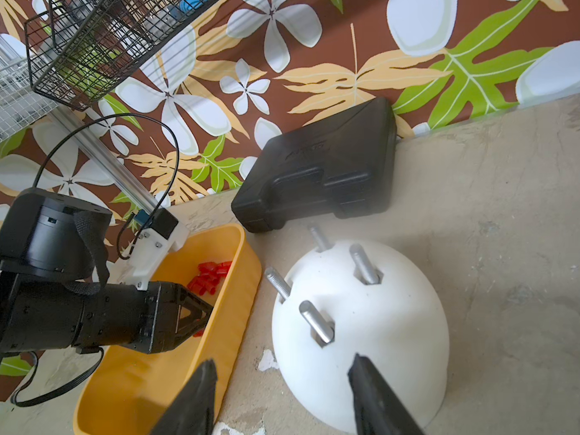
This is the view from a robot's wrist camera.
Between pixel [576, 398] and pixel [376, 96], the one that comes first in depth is pixel [576, 398].
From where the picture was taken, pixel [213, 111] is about 55.5 cm away.
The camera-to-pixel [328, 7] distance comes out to 38.3 cm.
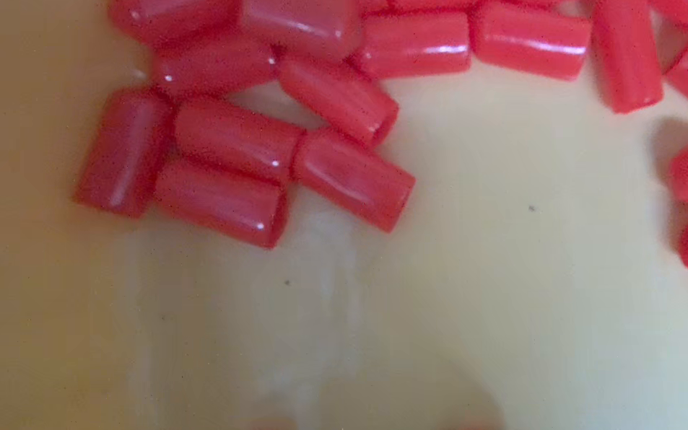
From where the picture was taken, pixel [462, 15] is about 8.9 cm away.
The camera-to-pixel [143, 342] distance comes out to 10.7 cm.
